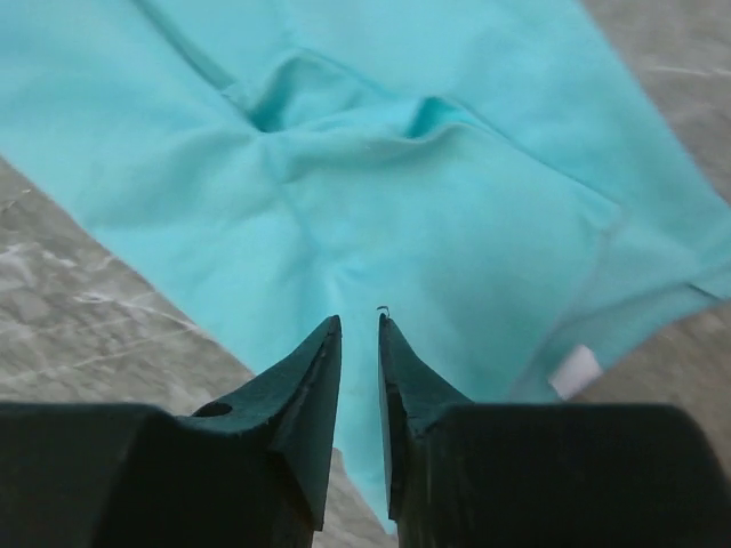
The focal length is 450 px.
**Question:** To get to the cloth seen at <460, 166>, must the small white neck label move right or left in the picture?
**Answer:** left

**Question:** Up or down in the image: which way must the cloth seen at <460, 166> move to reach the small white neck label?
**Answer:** down

